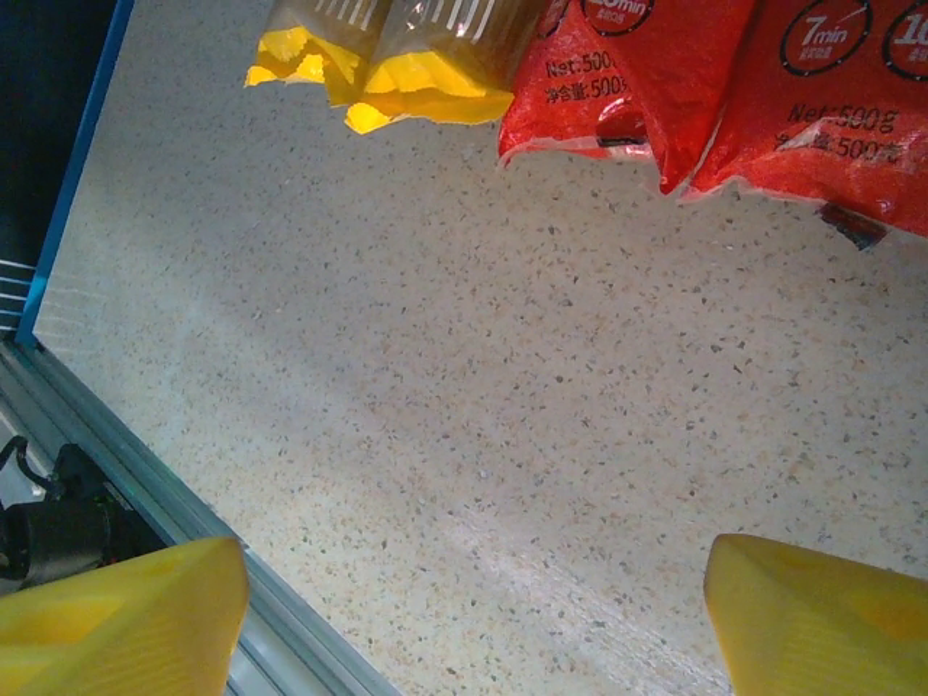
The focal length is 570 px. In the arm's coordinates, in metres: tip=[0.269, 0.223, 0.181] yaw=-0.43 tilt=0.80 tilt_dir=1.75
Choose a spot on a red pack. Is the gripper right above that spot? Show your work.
Red pack: at (827, 112)
Going straight down, the gripper lands at: (682, 494)
Error right in the image ≈ 0.062 m
Error up in the image ≈ 0.102 m
Image right, in the arm's axes = (cos(yaw), sin(yaw)) = (cos(-0.43), sin(-0.43)) = (0.909, -0.417)
Image up, in the arm's axes = (-sin(yaw), cos(yaw)) = (0.417, 0.909)
Move = error right * image right + error up * image up = 0.062 * (0.909, -0.417) + 0.102 * (0.417, 0.909) = (0.099, 0.067) m
Target = tip + move = (0.269, 0.223) + (0.099, 0.067) = (0.368, 0.290) m
Length of the move = sqrt(0.099^2 + 0.067^2) = 0.120 m
Lined up (within 0.02 m)? 0.120 >= 0.02, so no
